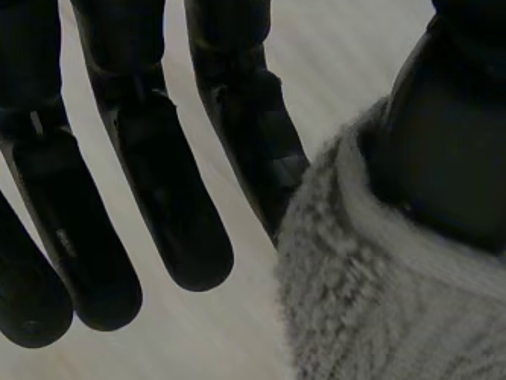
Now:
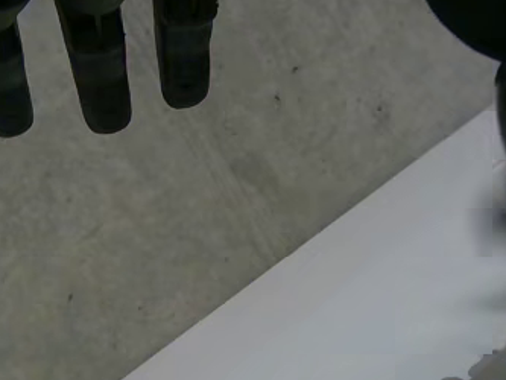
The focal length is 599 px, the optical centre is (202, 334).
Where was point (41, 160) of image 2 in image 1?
out of view
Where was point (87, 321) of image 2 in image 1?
out of view
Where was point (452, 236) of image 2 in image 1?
out of view
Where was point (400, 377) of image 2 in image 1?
out of view
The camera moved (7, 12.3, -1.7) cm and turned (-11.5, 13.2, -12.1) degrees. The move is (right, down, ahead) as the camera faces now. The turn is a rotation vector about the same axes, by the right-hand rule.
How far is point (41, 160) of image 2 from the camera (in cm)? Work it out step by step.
Match in image 1: out of view, so can't triangulate
Depth ≈ 57.1 cm
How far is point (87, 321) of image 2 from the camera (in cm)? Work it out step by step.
Match in image 1: out of view, so can't triangulate
Depth ≈ 60.7 cm
